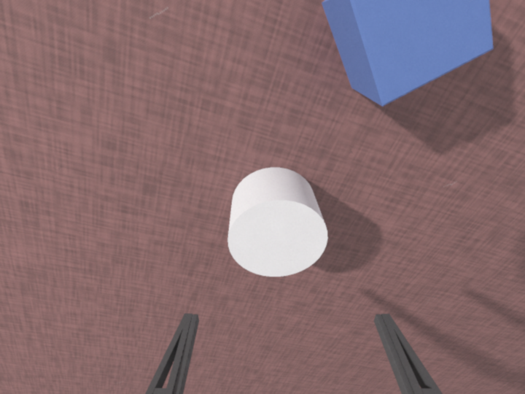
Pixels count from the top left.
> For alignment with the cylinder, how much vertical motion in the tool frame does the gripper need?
up by 1.6 cm
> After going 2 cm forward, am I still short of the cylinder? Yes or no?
yes
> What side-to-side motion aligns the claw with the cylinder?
left by 0.3 cm
